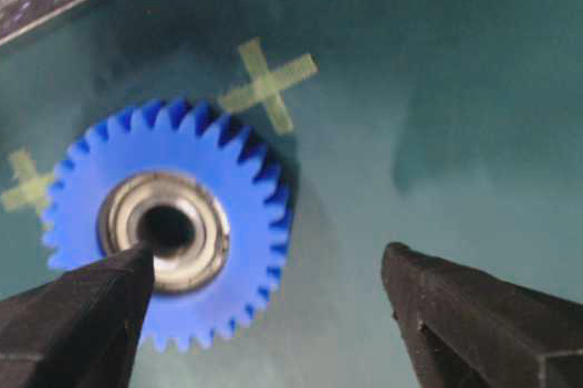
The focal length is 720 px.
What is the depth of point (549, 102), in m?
0.177
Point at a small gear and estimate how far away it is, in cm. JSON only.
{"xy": [173, 176], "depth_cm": 18.8}
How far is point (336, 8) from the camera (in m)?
0.178
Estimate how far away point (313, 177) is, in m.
0.194
